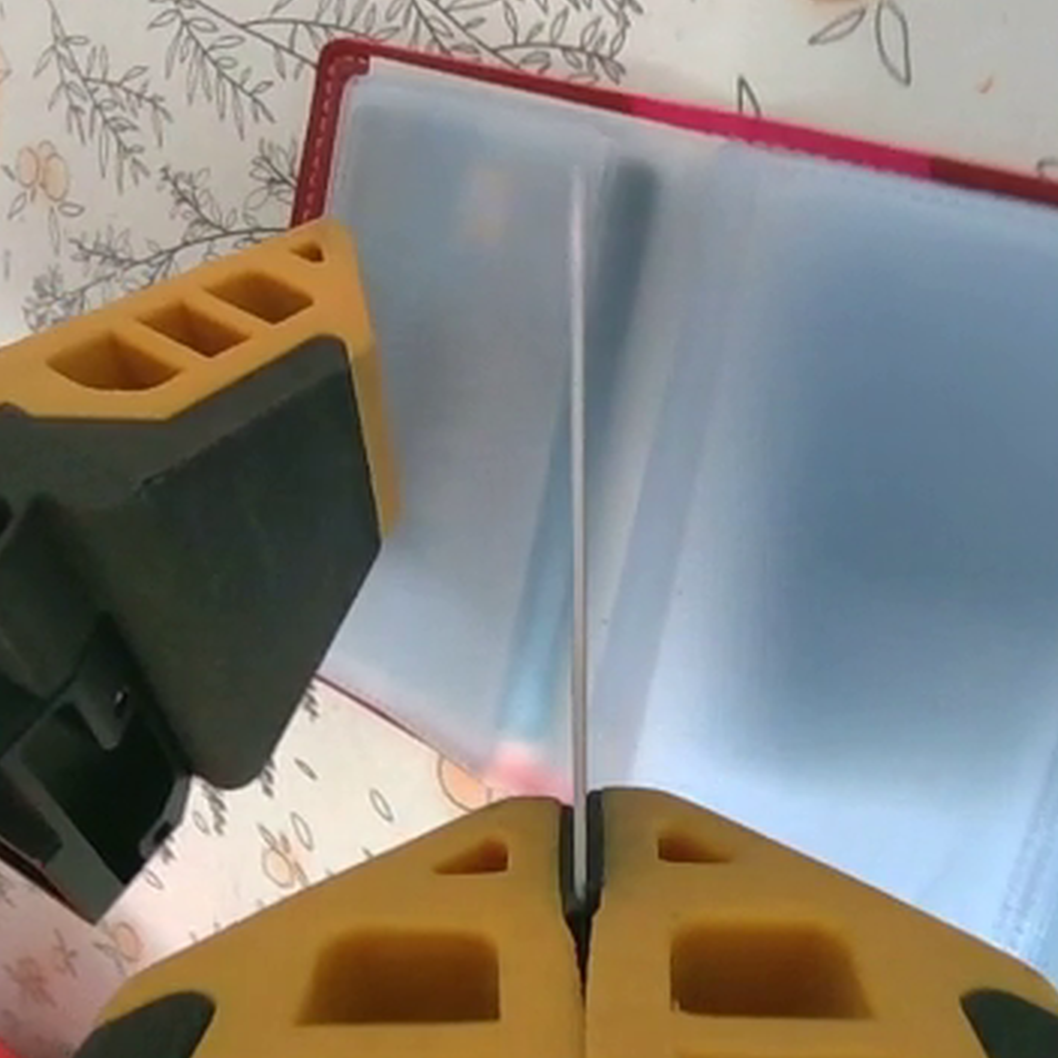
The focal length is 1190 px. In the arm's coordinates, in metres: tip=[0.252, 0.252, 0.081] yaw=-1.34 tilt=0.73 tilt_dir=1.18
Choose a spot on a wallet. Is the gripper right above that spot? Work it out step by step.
Wallet: pixel (966, 491)
Going straight down, the gripper lands at: (888, 681)
Offset right in the image ≈ 0.009 m
Offset up in the image ≈ 0.024 m
Image right, in the arm's axes = (cos(yaw), sin(yaw)) = (cos(-1.34), sin(-1.34)) = (0.229, -0.973)
Image up, in the arm's axes = (-sin(yaw), cos(yaw)) = (0.973, 0.229)
Move = offset right × image right + offset up × image up = 0.009 × (0.229, -0.973) + 0.024 × (0.973, 0.229) = (0.025, -0.003) m
New position = tip + move = (0.252, 0.252) + (0.025, -0.003) = (0.277, 0.249) m
Distance to move = √(0.025² + (-0.003)²) = 0.025 m
Lined up (within 0.02 m)? 0.025 ≥ 0.02, so no
